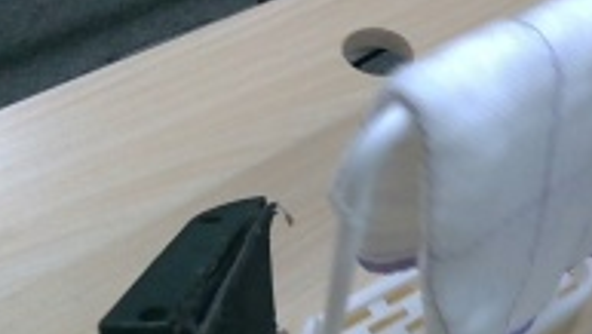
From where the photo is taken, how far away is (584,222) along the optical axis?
21.6 cm

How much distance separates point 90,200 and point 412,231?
0.23 m

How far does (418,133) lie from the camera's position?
0.16 metres

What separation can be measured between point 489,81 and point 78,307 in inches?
9.83

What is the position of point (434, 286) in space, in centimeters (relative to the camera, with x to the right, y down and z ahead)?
(4.0, 3.5, 19.0)

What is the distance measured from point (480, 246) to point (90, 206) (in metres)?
0.25

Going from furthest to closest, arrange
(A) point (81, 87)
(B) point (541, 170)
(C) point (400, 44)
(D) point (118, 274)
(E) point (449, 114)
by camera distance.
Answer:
(C) point (400, 44) > (A) point (81, 87) > (D) point (118, 274) > (B) point (541, 170) > (E) point (449, 114)

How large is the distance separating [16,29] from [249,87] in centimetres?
111.2

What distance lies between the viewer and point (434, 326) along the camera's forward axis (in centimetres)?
20.4

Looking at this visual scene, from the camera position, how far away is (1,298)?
34.1cm

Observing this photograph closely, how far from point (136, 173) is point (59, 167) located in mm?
41

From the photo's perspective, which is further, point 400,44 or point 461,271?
point 400,44

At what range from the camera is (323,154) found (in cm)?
40.1

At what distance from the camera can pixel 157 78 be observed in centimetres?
43.9

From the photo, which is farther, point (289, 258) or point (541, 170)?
point (289, 258)

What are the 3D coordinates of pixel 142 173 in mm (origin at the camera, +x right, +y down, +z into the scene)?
(-82, 4, 390)

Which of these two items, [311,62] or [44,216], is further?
[311,62]

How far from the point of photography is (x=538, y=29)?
0.17 m

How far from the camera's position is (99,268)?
35.1cm

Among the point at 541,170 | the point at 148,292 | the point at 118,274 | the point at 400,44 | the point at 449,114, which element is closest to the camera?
the point at 148,292

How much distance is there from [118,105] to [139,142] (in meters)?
0.03

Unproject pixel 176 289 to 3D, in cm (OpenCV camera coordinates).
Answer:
(-1.2, 1.3, 7.2)

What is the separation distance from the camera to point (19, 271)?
35.0 centimetres
